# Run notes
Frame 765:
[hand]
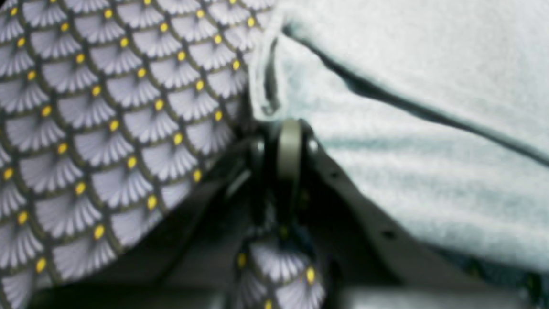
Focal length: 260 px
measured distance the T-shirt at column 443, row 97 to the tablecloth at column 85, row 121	23.8 centimetres
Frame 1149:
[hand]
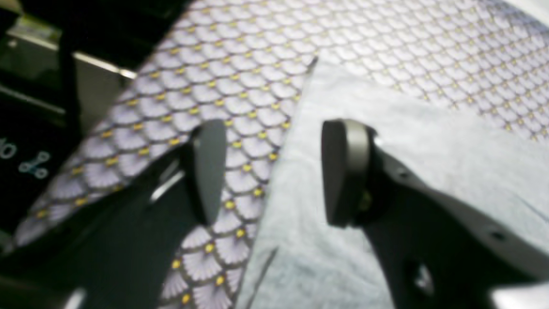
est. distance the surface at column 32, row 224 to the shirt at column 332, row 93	31.5 centimetres
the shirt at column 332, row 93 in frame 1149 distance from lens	30.9 centimetres
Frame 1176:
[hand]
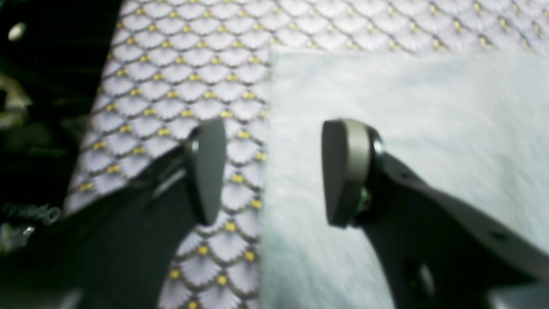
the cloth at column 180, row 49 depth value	27.2 centimetres
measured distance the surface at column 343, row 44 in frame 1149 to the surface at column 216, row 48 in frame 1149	16.9 centimetres
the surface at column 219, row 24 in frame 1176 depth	27.5 centimetres
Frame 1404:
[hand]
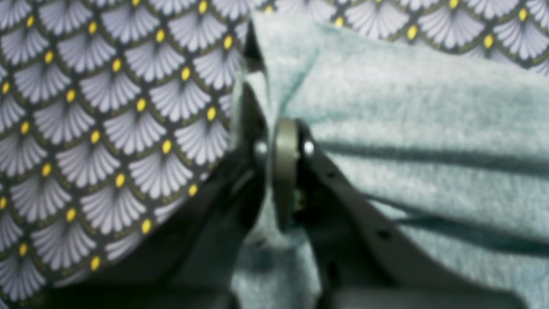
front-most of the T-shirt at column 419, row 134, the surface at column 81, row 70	the T-shirt at column 419, row 134
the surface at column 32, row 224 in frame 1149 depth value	21.4 centimetres
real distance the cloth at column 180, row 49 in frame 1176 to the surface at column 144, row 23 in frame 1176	6.1 centimetres
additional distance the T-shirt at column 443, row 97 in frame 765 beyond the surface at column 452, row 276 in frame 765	12.9 centimetres
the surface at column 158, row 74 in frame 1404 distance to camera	14.3 centimetres
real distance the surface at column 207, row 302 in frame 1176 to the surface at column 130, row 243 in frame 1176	17.1 centimetres
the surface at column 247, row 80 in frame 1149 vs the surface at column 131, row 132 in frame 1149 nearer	the surface at column 131, row 132 in frame 1149
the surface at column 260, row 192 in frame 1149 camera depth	25.4 centimetres
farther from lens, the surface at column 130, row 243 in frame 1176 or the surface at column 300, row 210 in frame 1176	the surface at column 300, row 210 in frame 1176
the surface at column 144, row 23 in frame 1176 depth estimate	28.8 centimetres
